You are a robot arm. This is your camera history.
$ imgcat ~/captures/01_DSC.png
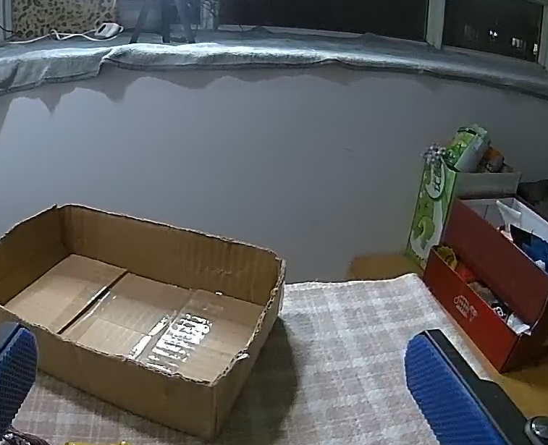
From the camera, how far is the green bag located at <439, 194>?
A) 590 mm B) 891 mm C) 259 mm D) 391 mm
B)
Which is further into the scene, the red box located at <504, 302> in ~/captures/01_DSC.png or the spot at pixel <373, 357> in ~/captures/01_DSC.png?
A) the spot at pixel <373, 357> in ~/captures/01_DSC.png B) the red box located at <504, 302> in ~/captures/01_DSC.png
B)
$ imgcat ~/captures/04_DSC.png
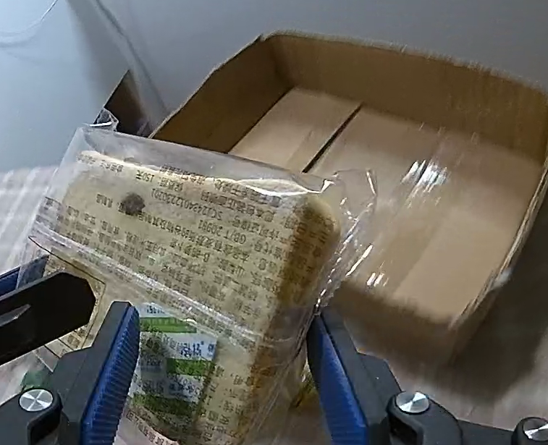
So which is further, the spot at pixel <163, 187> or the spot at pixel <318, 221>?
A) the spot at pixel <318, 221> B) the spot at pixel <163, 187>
B)
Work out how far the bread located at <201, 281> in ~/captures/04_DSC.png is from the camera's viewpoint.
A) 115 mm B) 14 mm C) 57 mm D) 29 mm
A)
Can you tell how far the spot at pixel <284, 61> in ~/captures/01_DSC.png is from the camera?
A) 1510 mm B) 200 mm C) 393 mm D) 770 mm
D)
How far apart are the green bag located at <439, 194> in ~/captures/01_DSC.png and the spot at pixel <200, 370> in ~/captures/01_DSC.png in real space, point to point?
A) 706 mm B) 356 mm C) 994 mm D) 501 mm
A)
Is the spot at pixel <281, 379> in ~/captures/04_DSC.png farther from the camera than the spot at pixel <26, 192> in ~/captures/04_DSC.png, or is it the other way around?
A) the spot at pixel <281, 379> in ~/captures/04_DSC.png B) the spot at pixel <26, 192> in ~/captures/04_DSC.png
B)
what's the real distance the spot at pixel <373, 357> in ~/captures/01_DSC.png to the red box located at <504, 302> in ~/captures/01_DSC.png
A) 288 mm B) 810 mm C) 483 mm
C)
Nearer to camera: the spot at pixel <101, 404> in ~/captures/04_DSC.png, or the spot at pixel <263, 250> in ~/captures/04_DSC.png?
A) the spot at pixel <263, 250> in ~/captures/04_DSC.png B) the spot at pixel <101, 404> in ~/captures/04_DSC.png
B)
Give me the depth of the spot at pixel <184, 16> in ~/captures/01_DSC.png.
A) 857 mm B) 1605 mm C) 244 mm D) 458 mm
A)
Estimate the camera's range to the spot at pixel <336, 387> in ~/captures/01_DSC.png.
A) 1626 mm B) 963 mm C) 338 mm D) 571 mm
C)
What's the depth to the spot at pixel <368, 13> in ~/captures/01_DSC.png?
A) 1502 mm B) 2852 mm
A)
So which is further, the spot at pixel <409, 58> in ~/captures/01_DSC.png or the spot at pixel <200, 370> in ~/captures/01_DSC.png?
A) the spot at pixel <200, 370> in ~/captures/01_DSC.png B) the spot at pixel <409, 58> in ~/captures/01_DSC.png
B)
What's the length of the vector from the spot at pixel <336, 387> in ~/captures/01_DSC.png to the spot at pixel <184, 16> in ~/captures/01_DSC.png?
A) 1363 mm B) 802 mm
B)
